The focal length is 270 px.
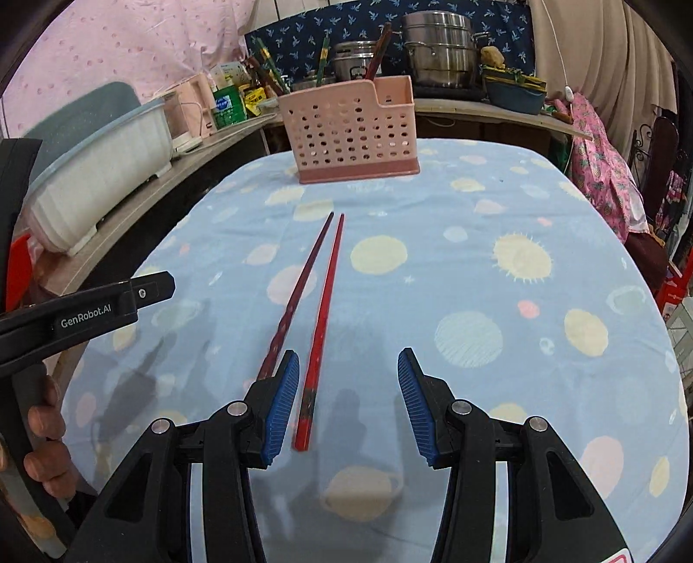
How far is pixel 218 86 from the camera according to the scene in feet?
2.913

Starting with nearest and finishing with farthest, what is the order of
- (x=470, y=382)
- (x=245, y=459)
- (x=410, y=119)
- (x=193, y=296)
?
(x=245, y=459) < (x=470, y=382) < (x=193, y=296) < (x=410, y=119)

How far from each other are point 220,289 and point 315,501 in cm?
21.1

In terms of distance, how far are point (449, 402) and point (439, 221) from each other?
219 millimetres

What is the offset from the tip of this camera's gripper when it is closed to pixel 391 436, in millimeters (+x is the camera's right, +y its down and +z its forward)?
(23, 46, 7)

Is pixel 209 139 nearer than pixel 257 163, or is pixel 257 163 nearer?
pixel 257 163

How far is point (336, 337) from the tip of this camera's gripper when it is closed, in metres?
0.062

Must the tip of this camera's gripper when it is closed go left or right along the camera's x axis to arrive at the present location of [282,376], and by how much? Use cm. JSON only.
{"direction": "left", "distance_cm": 2.7}

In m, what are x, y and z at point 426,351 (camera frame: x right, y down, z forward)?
(0.052, 0.040, 0.170)

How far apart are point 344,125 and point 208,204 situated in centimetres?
27.5

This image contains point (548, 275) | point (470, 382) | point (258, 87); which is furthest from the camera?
point (258, 87)

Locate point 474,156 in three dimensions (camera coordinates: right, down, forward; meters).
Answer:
(0.218, -0.233, 0.384)

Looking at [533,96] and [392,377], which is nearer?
[392,377]

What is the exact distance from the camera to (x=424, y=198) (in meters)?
0.294

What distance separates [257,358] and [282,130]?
0.960m

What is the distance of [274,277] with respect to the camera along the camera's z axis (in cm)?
24.5

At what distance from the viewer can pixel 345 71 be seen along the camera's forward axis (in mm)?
798

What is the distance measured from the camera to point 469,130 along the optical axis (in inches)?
28.07

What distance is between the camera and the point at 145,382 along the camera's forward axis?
18.4 centimetres

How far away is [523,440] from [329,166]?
0.386m

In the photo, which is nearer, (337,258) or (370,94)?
(337,258)

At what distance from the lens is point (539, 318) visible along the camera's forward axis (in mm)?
165

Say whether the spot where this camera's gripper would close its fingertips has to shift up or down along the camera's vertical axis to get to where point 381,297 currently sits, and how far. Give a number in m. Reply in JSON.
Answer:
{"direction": "up", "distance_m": 0.032}

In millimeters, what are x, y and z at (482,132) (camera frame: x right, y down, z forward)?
(451, -534, 708)

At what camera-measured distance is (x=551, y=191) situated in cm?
28.2

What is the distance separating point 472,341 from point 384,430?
8.4 cm

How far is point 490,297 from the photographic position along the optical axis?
18.8 centimetres
